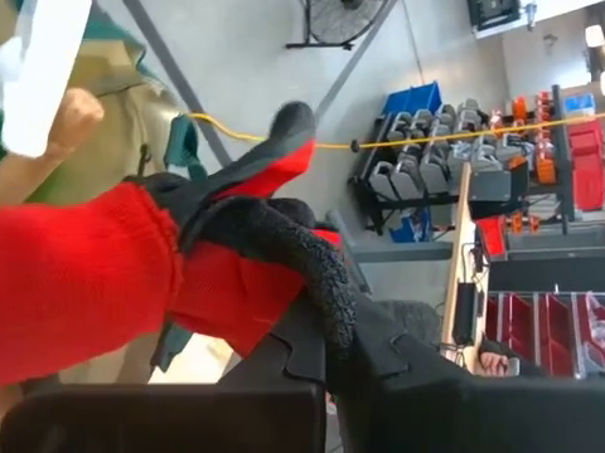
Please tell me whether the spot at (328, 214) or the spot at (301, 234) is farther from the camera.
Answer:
The spot at (328, 214).
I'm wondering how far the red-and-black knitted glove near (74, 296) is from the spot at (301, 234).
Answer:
0.07 meters.
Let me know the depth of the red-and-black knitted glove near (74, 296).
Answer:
0.12 meters.
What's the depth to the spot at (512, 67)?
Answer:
6.06 meters.
